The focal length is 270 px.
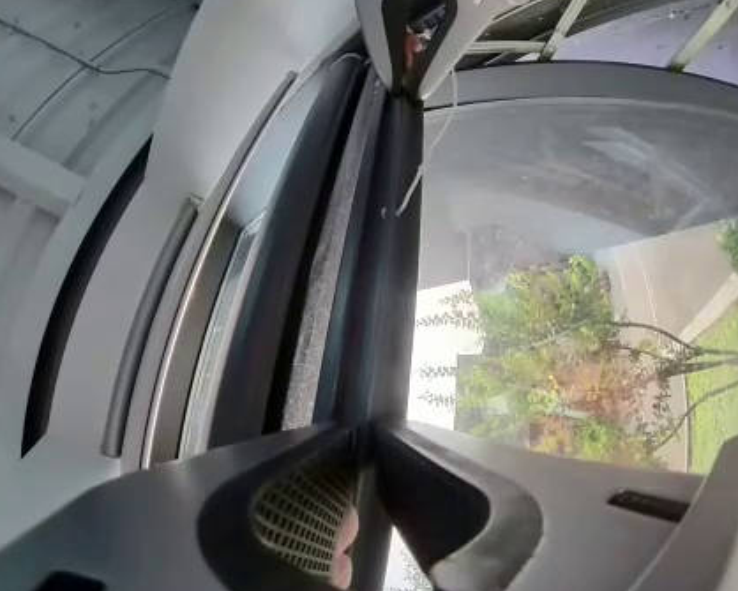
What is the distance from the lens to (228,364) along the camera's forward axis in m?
0.144

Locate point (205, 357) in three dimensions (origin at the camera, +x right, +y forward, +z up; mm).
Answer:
(-436, 643, -167)

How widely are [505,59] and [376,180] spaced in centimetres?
33.8

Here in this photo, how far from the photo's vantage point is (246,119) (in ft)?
1.526

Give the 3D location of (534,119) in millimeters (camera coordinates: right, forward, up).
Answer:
(233, 298, 249)

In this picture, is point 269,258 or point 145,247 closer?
point 269,258

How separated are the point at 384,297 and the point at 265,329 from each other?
0.255 feet

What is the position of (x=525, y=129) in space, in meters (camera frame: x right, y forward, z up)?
(0.217, 0.302, 0.230)

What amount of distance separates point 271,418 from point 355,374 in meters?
0.073

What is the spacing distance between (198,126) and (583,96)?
731 mm

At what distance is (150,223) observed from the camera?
62.7cm

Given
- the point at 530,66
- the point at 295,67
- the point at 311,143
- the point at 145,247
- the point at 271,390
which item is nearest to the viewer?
the point at 271,390

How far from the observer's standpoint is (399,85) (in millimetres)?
169

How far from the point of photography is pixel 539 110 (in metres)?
0.295

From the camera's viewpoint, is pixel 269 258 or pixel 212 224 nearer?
pixel 269 258

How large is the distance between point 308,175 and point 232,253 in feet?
2.261

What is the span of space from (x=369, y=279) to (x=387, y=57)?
0.169m

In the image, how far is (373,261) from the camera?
13.1cm

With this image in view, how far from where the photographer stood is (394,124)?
0.156 meters

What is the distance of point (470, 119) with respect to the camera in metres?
0.338

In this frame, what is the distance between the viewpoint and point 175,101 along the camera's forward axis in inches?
16.24

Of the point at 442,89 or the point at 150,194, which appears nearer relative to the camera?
the point at 442,89

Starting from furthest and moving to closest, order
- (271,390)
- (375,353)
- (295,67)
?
(295,67)
(271,390)
(375,353)
